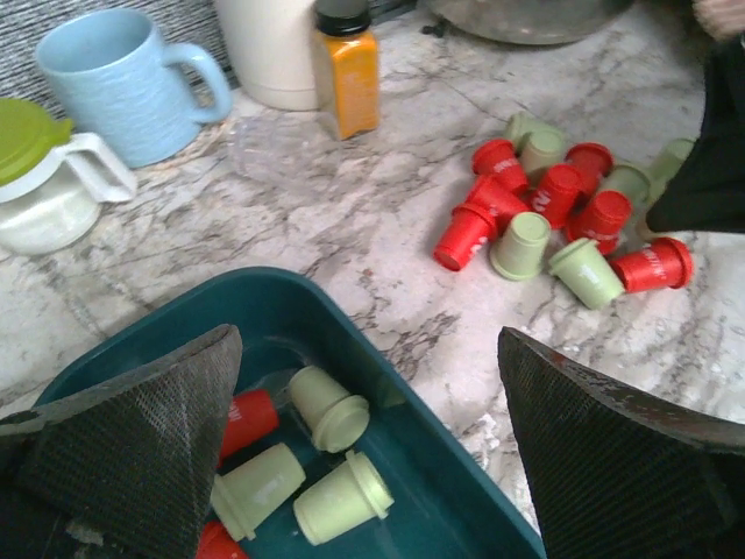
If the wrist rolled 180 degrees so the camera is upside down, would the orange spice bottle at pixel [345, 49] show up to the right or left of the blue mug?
Left.
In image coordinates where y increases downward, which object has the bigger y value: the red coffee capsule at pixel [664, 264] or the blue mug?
The red coffee capsule.
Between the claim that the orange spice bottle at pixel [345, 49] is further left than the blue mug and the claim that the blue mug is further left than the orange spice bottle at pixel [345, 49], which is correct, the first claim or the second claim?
The second claim.
